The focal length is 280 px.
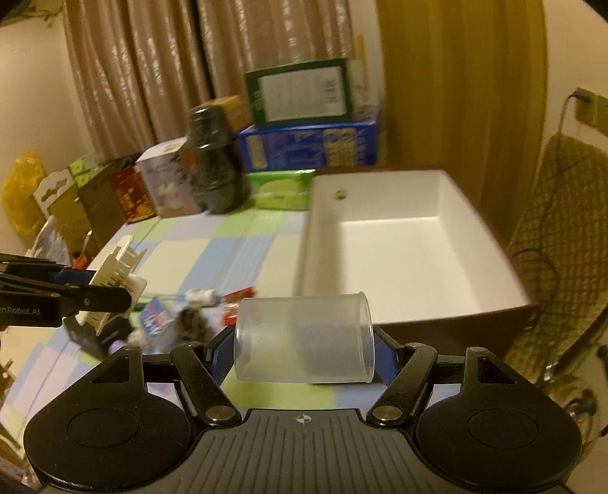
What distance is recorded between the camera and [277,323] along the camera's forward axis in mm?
133

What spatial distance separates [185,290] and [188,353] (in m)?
0.433

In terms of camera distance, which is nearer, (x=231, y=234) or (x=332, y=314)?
(x=332, y=314)

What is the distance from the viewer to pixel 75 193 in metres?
0.977

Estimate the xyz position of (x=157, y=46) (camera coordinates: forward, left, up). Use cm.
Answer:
(111.7, 83.6, 124.8)

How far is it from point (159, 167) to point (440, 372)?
712 mm

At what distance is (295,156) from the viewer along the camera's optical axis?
547mm

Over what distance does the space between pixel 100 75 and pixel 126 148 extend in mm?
596

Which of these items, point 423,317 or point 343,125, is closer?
point 423,317

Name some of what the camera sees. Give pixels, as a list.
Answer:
- clear plastic cup (304, 338)

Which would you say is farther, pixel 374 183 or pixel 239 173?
pixel 239 173

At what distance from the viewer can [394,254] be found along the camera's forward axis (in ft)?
1.559

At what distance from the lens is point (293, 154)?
545 mm

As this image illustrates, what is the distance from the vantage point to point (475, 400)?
0.183 ft

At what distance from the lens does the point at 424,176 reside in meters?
0.479

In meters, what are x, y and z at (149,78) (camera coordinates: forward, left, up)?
(1.233, 0.902, 1.087)

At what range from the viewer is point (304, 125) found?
50.1cm

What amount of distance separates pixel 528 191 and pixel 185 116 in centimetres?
175.7
